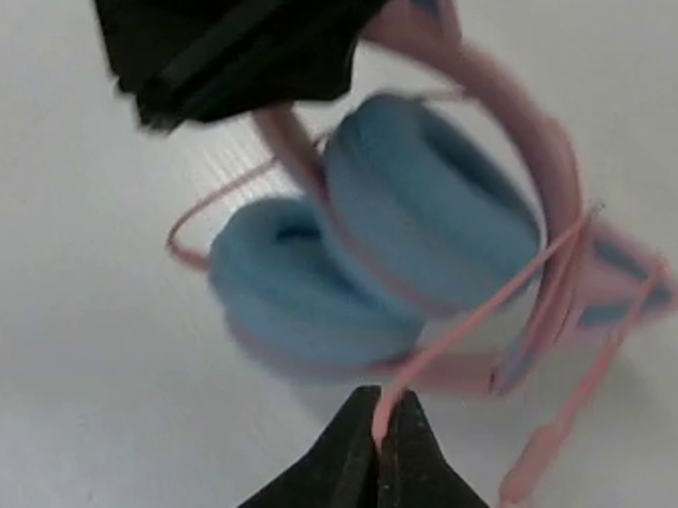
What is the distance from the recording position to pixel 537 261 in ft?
0.85

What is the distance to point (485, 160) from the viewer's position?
0.28 metres

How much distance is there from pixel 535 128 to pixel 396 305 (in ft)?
0.25

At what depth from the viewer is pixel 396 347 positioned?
287 millimetres

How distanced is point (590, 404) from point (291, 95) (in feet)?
0.77

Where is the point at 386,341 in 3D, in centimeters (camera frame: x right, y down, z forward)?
(1.7, 3.2, 28.5)

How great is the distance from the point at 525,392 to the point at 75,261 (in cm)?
25.8

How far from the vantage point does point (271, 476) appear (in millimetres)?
411

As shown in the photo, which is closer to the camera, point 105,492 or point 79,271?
point 105,492

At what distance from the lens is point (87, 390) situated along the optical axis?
436 millimetres

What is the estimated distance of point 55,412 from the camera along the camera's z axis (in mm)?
435

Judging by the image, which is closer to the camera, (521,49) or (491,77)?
(491,77)

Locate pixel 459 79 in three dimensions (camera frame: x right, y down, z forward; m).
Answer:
(0.039, -0.056, 0.257)

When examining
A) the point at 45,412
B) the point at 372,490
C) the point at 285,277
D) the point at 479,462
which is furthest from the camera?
the point at 45,412

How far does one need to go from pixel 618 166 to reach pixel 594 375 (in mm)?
118

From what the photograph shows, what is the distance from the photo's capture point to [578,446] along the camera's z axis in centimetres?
39.3

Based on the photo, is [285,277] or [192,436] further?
[192,436]

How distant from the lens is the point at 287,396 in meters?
0.42

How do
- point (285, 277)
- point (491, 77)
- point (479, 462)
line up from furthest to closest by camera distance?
point (479, 462) → point (285, 277) → point (491, 77)

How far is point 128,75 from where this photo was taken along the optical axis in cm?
21.5

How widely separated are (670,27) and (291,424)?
0.31 m

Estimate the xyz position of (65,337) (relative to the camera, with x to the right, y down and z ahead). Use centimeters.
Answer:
(-14.8, 4.6, 44.6)

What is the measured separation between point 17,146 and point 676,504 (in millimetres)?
415
